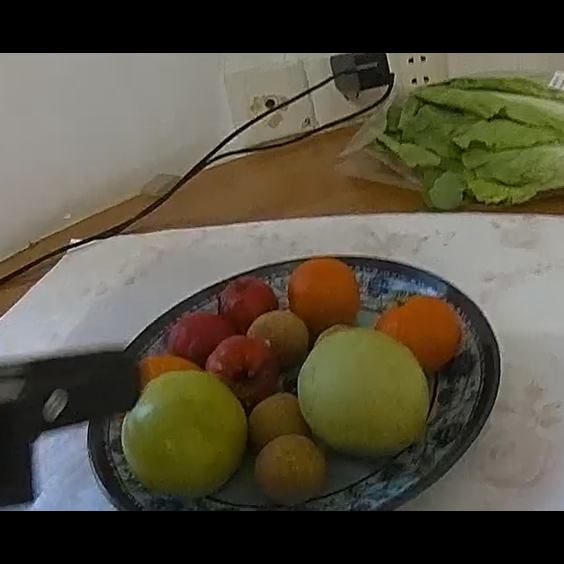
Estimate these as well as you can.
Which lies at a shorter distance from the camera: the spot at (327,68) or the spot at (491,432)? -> the spot at (491,432)
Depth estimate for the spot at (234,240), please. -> 40 centimeters
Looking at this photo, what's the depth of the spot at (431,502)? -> 17 centimeters
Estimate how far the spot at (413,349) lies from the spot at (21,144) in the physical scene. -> 49 centimeters
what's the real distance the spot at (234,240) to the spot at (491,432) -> 26 centimeters
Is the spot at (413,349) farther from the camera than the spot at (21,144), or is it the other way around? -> the spot at (21,144)
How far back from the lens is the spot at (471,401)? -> 19 centimeters
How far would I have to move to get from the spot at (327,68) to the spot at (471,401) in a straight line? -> 50 centimeters
